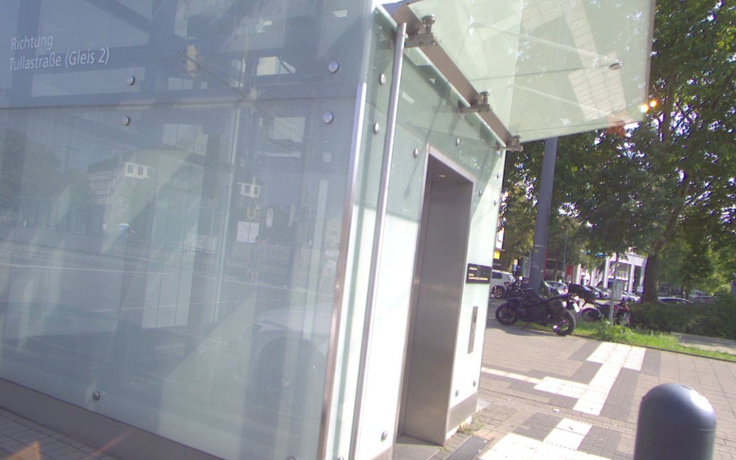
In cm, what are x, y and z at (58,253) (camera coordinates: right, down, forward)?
(-205, 15, 350)

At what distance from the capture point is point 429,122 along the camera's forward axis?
318 cm

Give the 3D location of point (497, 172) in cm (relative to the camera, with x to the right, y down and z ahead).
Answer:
(120, -51, 467)

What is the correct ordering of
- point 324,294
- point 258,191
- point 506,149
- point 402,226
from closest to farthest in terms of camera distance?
point 324,294, point 258,191, point 402,226, point 506,149

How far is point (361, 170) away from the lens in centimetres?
255

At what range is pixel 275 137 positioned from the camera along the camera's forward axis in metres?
2.72

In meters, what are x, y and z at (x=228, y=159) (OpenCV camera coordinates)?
(-0.77, -0.37, 2.90)

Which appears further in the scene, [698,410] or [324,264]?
[698,410]

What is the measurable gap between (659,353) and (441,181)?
8.98 metres

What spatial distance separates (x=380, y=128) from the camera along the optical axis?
2638mm

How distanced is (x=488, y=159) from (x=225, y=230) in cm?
244

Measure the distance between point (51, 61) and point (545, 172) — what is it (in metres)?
13.7

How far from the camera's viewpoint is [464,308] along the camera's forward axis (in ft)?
13.6

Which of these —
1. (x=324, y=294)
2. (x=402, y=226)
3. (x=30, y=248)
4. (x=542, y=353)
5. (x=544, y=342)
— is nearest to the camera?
(x=324, y=294)

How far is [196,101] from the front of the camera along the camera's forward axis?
9.78ft

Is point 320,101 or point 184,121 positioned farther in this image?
point 184,121

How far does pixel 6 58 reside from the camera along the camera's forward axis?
401 centimetres

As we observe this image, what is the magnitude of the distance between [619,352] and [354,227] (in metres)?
9.53

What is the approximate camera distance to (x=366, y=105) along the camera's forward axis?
2553 mm

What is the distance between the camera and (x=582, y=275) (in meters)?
74.2

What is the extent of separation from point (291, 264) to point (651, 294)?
2271 centimetres

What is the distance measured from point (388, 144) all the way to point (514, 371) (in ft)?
19.8

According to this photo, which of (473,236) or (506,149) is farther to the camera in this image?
(506,149)
